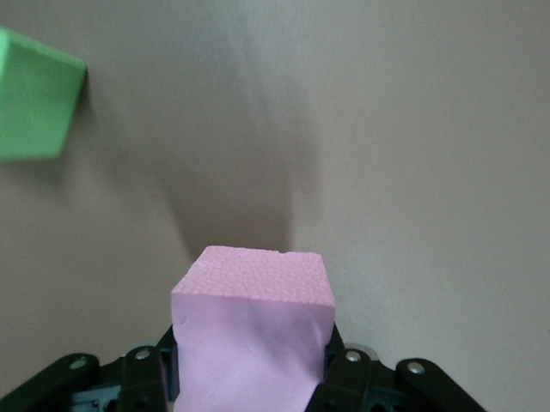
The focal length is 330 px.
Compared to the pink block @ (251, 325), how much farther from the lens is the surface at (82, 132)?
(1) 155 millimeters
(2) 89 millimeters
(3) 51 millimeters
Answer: (2)
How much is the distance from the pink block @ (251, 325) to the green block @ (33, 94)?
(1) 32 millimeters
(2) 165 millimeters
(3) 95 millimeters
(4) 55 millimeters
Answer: (2)
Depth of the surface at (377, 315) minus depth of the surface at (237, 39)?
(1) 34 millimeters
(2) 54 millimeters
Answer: (1)
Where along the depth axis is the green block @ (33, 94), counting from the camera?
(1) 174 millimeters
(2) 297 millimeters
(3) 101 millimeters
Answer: (1)
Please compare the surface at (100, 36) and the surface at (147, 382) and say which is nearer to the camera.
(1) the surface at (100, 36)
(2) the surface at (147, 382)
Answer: (2)
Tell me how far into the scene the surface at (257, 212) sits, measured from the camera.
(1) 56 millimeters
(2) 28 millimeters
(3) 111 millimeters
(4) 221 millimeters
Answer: (4)
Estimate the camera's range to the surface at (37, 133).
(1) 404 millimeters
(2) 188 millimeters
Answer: (2)
